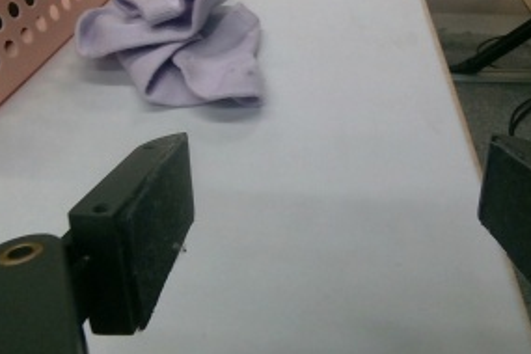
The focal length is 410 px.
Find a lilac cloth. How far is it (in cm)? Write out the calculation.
Location: (181, 40)
Edges: (77, 40), (258, 40)
Size in the image = 258 - 77 = 181 px
Actual size ~ 10.7 cm
Depth = focal length * actual size / size in the image = 410 * 10.7 / 181 = 24.2 cm
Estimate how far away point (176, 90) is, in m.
0.22
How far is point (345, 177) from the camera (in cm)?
17.4
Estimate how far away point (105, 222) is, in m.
0.06
